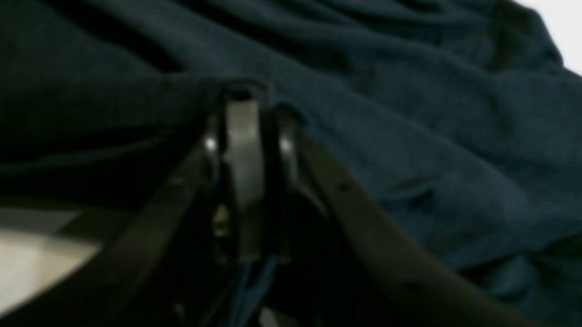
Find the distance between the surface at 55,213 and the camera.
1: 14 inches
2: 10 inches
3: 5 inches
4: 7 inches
4
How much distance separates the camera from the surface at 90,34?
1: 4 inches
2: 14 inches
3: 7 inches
3
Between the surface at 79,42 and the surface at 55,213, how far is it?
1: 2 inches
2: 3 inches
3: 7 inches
2
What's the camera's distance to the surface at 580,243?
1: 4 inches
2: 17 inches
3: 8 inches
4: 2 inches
3
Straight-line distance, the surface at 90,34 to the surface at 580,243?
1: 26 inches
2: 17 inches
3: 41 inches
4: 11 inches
4
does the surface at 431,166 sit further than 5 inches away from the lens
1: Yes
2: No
1
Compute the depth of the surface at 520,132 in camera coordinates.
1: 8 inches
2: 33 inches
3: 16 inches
1
